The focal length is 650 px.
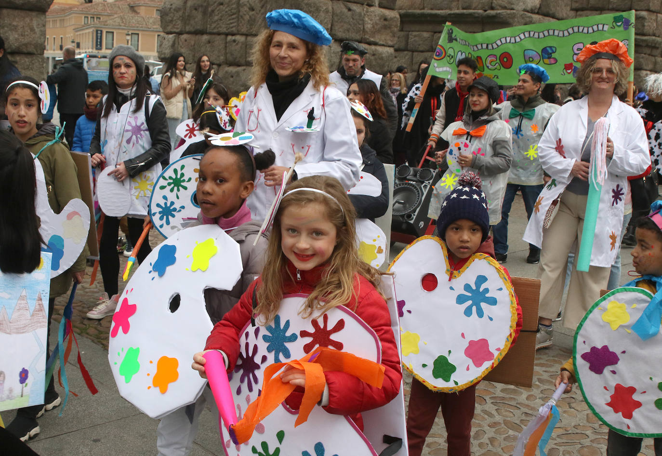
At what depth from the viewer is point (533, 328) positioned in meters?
2.58

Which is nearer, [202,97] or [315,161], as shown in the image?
[315,161]

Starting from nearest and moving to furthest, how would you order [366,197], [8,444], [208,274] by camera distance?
[8,444], [208,274], [366,197]

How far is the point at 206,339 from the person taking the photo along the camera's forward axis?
83.3 inches

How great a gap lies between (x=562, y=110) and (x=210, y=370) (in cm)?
349

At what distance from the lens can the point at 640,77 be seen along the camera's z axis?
47.2 feet

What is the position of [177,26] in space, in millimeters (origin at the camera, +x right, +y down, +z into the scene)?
(-2466, -3223, 10383)

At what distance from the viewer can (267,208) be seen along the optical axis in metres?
3.00

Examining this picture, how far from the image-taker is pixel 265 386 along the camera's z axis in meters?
1.70

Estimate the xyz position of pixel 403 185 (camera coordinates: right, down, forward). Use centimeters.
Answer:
(76, -45, 686)

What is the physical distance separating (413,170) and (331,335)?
206 inches

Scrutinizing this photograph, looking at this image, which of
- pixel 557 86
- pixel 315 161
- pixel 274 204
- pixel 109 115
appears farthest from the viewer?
pixel 557 86

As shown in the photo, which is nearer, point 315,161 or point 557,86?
point 315,161

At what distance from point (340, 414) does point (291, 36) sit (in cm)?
186

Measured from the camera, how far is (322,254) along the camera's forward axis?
1946 millimetres

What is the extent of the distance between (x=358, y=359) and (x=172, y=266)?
3.23 ft

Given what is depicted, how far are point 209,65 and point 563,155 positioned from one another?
6200 mm

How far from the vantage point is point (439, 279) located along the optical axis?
2.67 metres

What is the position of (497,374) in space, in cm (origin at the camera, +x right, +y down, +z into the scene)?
(68, 60, 263)

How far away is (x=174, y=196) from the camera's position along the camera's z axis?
3.17 metres

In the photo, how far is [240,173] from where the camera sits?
2.62 m

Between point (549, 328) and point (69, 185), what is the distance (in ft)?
10.6
